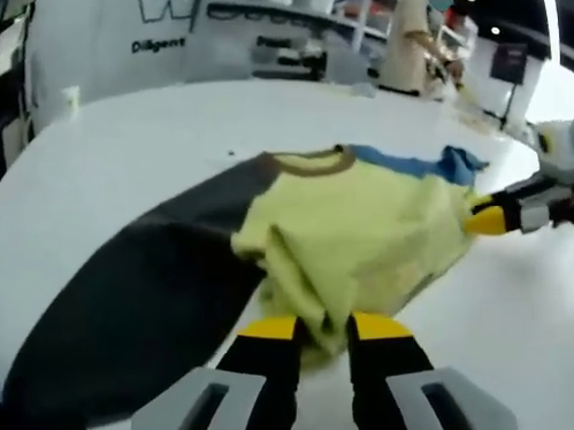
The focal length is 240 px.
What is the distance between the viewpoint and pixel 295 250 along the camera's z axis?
0.15 m

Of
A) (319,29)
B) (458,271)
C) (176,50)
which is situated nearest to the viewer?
(458,271)

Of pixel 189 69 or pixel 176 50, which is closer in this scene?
pixel 189 69

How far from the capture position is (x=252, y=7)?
1.53m

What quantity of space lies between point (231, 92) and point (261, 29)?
2131 millimetres

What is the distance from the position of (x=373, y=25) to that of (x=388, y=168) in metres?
2.91

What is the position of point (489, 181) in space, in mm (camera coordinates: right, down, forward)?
(416, -69, 377)

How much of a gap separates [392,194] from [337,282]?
0.17 metres

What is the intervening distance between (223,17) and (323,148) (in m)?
2.42

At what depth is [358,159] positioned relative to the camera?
335mm

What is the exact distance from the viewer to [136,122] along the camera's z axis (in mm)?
401

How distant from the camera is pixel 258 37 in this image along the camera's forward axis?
6.794ft

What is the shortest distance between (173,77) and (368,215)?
2457 millimetres

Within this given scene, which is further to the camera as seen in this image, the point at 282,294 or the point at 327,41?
the point at 327,41

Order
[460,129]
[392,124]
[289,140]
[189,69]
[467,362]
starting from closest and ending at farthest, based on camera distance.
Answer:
1. [467,362]
2. [289,140]
3. [392,124]
4. [460,129]
5. [189,69]

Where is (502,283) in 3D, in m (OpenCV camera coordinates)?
(0.217, 0.075, 0.172)

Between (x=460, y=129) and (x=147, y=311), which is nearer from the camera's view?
(x=147, y=311)

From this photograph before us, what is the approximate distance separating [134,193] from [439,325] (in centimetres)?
31.3

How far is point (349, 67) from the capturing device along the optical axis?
2.00 metres

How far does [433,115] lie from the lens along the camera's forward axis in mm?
817

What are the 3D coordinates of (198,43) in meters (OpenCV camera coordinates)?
(-0.689, -1.198, 1.352)

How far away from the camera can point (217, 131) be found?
1.231ft

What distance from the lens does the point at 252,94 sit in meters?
0.61
